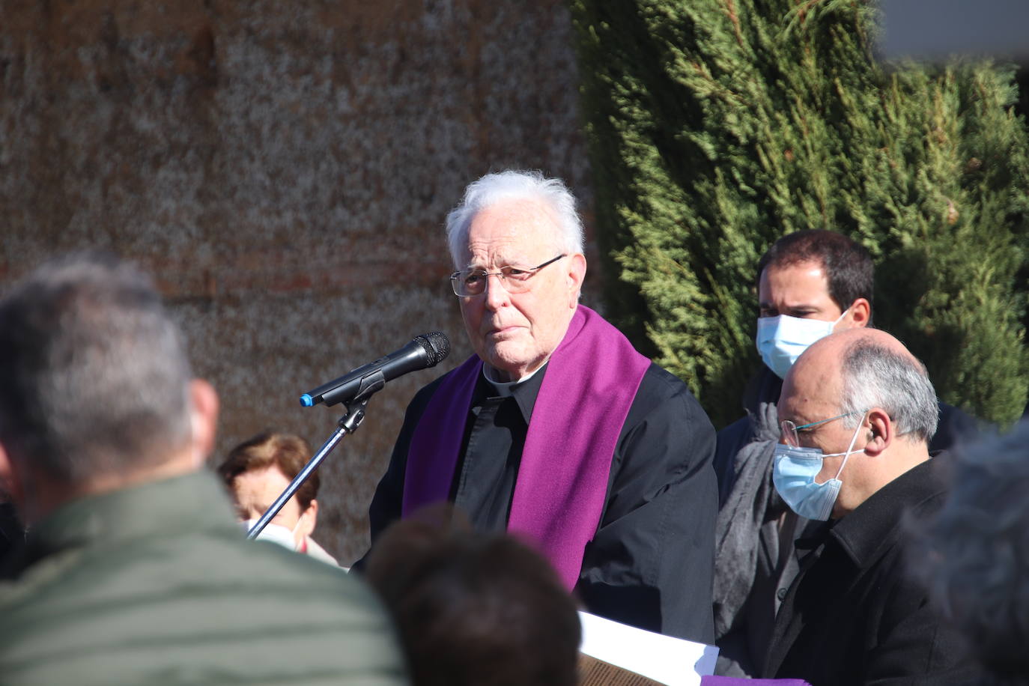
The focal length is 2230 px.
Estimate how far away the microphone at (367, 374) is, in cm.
565.2
